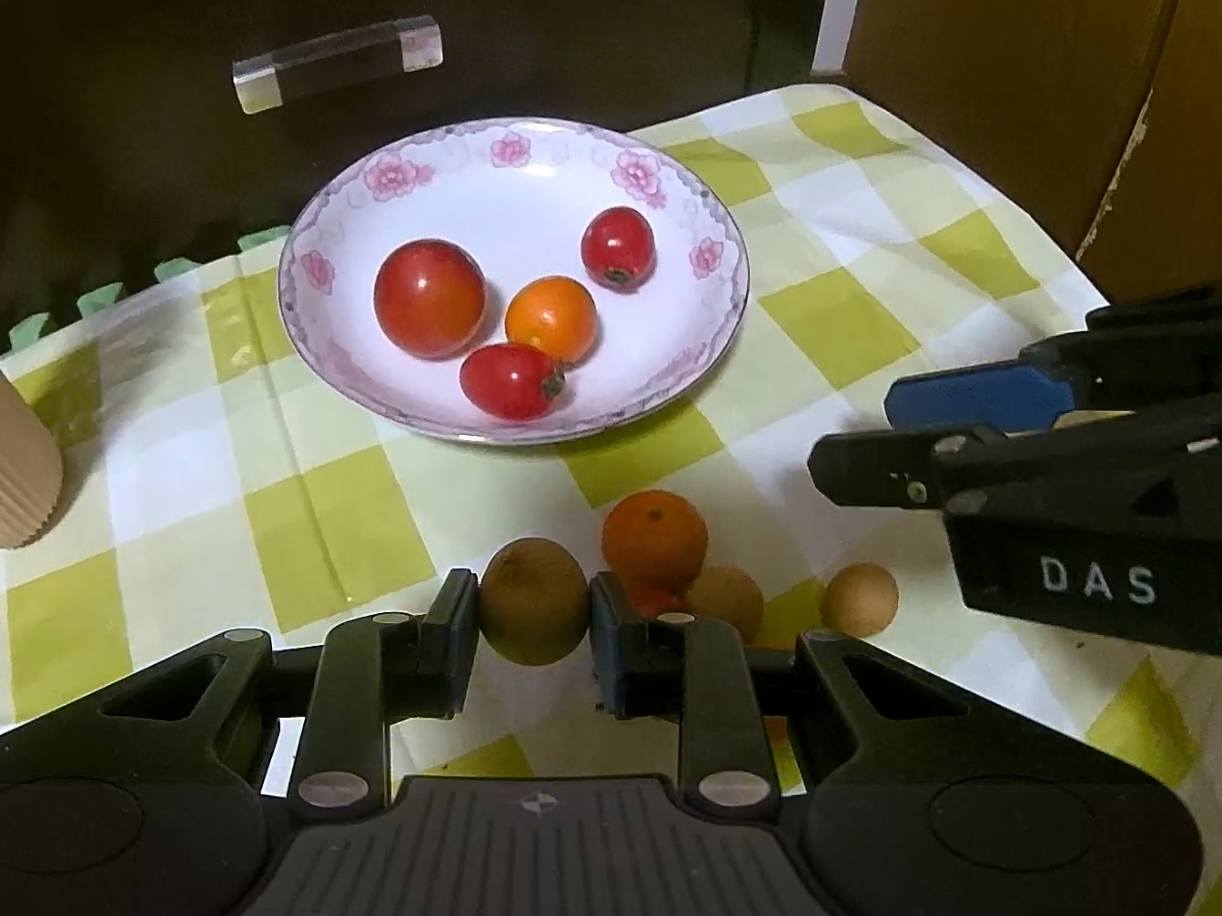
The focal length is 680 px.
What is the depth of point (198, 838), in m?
0.049
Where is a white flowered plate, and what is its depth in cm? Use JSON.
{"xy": [511, 192], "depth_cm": 31.3}
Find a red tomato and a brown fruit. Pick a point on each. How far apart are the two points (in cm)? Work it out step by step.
Red tomato: at (430, 282), depth ≈ 23.5 cm
Brown fruit: at (531, 589), depth ≈ 14.3 cm
Gap in the image plane ≈ 9.4 cm
Depth gap = 23.5 - 14.3 = 9.2 cm
Distance = √(gap in the image plane² + depth gap²) = √(9.4² + 9.2²) = 13.2 cm
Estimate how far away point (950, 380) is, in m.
0.159
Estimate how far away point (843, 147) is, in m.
0.344
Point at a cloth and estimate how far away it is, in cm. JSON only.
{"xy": [233, 491], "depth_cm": 23.5}
